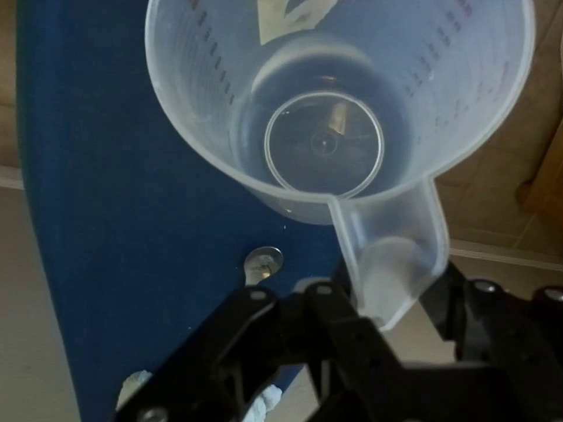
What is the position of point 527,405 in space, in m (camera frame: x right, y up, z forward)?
(0.043, -0.034, 0.073)

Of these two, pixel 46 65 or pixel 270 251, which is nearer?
pixel 46 65

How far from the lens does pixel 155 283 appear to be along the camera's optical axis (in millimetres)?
424

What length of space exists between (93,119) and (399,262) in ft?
0.930

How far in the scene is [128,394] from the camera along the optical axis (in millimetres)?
483

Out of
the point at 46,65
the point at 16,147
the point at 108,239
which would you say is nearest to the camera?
the point at 46,65

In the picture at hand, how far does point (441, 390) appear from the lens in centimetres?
8.6

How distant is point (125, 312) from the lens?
1.443 ft

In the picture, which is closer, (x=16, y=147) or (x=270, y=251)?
(x=270, y=251)

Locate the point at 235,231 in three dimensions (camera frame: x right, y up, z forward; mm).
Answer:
(-42, -19, 403)

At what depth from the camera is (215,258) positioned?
416 mm

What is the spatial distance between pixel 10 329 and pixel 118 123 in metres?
0.675

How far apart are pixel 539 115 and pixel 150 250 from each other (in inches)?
58.93

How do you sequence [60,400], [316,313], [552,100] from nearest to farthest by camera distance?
[316,313]
[60,400]
[552,100]

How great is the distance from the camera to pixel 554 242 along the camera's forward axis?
1743 mm

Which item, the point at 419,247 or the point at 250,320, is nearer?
the point at 250,320

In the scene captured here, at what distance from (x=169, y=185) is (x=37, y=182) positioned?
4.03 inches

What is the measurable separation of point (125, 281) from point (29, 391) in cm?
49.2

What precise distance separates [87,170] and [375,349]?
0.328 meters

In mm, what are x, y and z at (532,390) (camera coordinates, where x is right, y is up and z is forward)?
(46, -33, 76)

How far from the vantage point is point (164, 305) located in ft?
1.444

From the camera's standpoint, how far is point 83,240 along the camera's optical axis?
0.393 meters

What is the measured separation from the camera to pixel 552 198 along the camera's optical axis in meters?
1.576
